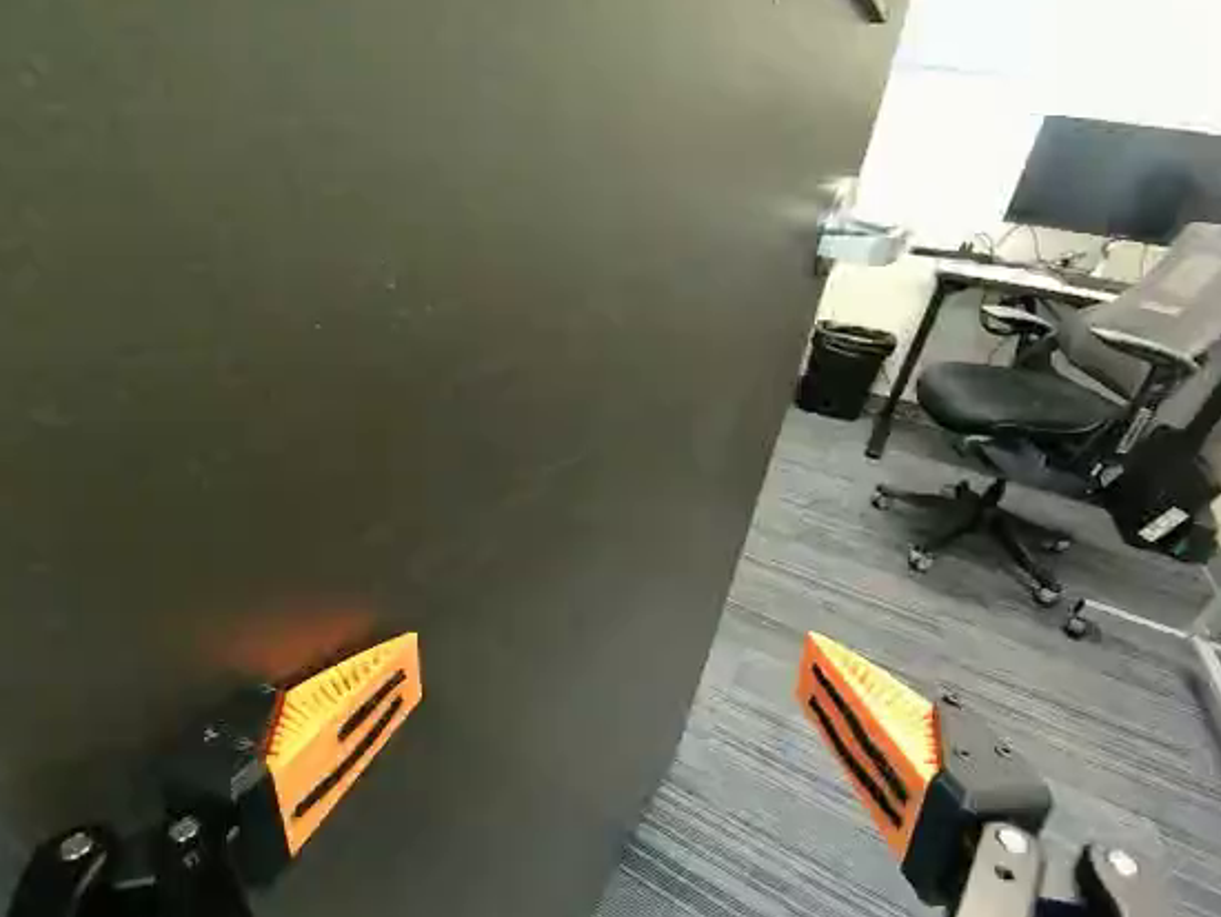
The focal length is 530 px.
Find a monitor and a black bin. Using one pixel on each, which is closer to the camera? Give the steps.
Monitor: pixel (1124, 178), depth ≈ 176.4 cm
Black bin: pixel (844, 374), depth ≈ 258.7 cm
Compare the depths: 176.4 < 258.7
Closer to the camera: monitor
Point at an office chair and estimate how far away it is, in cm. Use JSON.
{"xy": [1035, 396], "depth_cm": 150.8}
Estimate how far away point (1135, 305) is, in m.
1.434
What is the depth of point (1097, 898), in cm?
9.3
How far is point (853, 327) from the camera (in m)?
2.609
